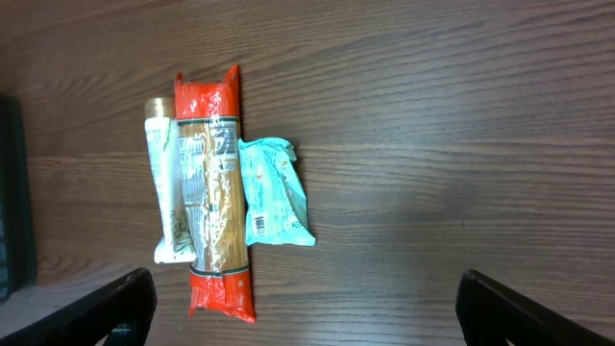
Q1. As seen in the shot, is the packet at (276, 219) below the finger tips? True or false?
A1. False.

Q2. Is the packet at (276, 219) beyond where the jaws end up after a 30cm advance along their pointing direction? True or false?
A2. false

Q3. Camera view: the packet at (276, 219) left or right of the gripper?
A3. Confirmed: left.

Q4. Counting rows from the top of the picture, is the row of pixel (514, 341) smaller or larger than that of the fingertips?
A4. The row number is larger for pixel (514, 341).

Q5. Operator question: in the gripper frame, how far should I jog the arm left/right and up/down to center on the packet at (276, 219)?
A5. Go 3.4cm to the left and 12.6cm down.

